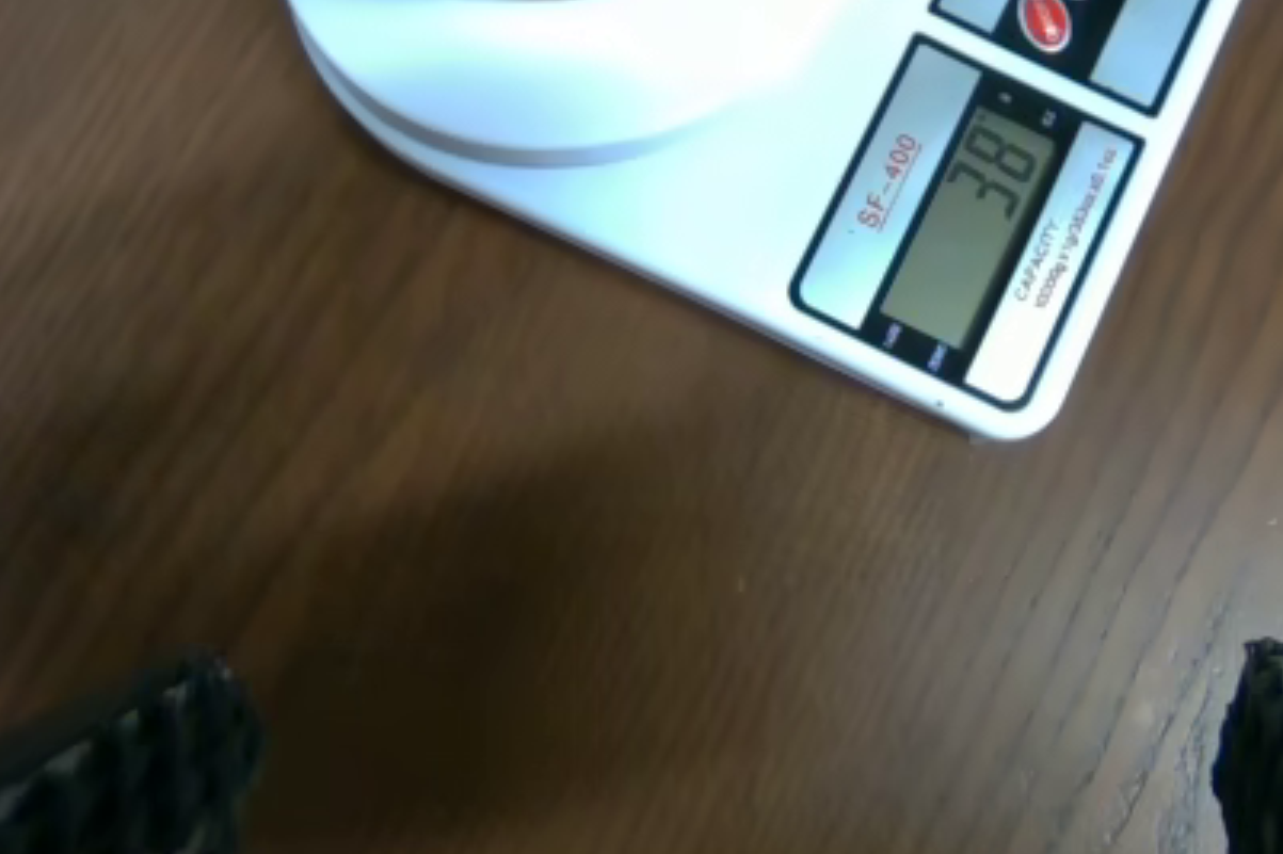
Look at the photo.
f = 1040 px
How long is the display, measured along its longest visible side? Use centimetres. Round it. 5 cm
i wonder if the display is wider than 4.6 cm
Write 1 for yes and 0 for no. 0
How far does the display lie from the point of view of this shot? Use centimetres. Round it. 22 cm
